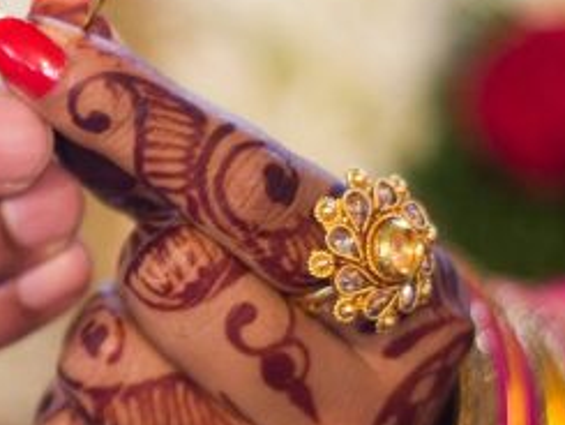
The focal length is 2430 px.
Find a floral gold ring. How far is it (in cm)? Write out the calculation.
Position in the image: (372, 252)
Endpoints: (367, 324), (379, 179)
Apparent size = sqrt((379 - 367)**2 + (324 - 179)**2) = 145 px
True size ~ 2.3 cm
Depth = focal length * true size / apparent size = 2430 * 2.3 / 145 = 38.5 cm
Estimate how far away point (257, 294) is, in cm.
38.8
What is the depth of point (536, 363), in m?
0.429
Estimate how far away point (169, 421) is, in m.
0.397
